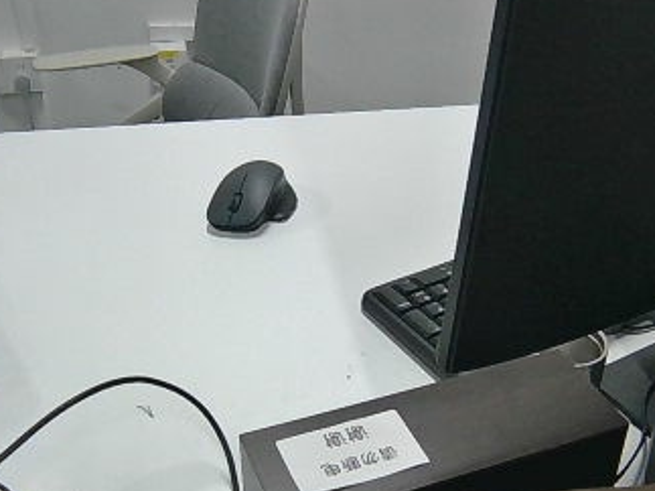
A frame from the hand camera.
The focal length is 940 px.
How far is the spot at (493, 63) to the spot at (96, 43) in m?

roughly 2.021 metres

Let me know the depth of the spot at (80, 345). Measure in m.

roughly 0.745 metres

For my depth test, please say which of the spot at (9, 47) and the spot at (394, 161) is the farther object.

the spot at (9, 47)

